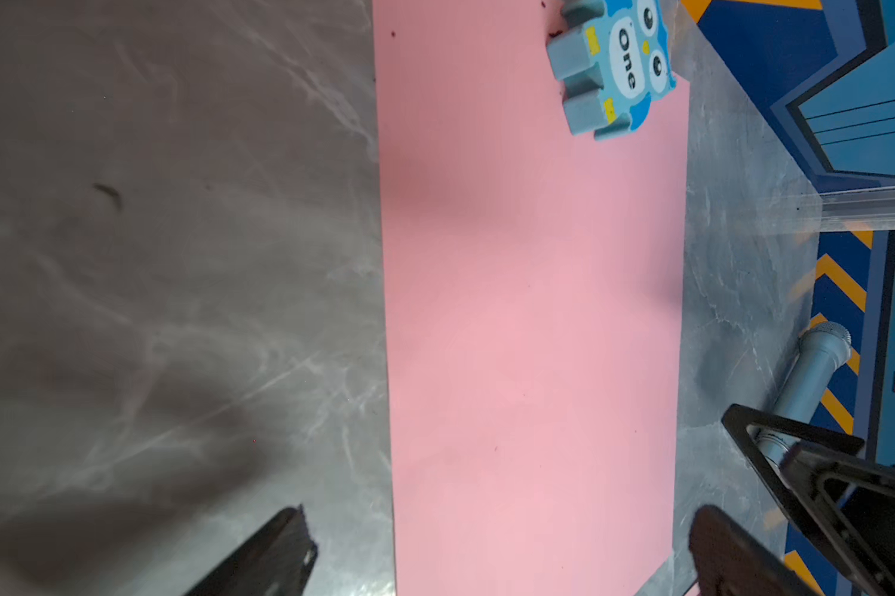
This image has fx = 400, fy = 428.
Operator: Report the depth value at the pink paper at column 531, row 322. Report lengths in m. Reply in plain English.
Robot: The depth of the pink paper at column 531, row 322 is 0.168 m.
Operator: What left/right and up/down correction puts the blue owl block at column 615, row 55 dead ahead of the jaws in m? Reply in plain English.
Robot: To point right at the blue owl block at column 615, row 55, I need to shift 0.046 m right and 0.098 m up.
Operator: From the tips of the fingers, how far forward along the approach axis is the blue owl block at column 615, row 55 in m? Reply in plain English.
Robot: Looking down the gripper's axis, the fingertips are behind the blue owl block at column 615, row 55 by 0.126 m.
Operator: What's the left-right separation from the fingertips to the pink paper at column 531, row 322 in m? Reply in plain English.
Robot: The lateral offset of the pink paper at column 531, row 322 from the gripper fingertips is 0.012 m right.
